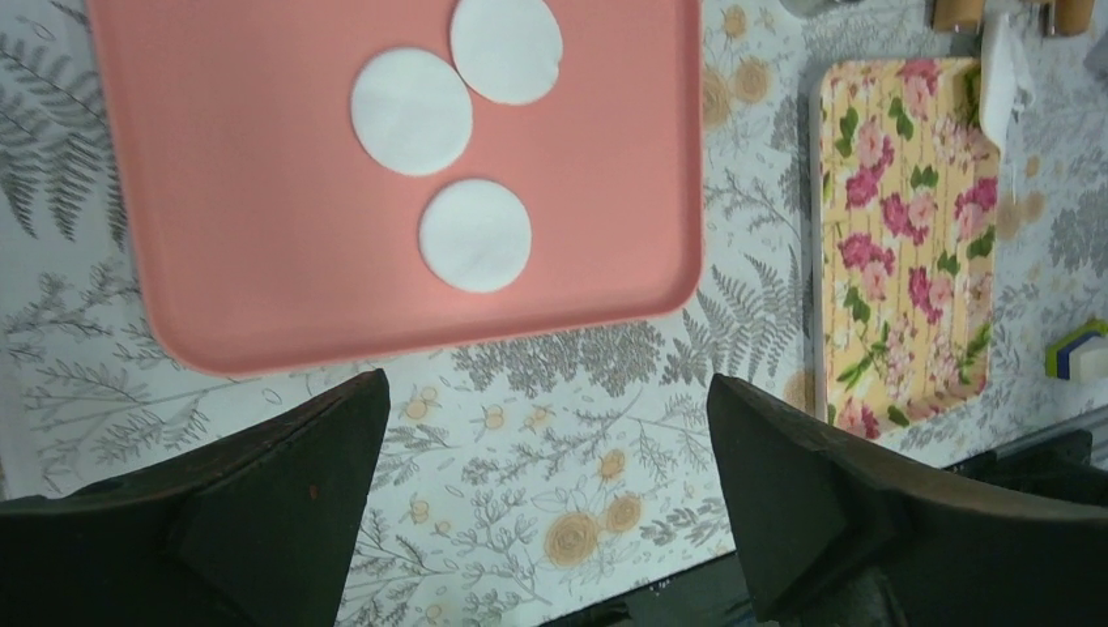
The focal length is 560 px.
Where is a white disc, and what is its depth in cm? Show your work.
Location: (409, 98)
Endpoints: (412, 48), (412, 175)
Size in the image = 175 - 48 = 127 px
Physical size ≈ 6.3 cm
Distance = focal length * physical size / size in the image = 560 * 6.3 / 127 = 27.8 cm
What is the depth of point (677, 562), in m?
0.41
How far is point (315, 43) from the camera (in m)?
0.27
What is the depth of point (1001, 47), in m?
0.44
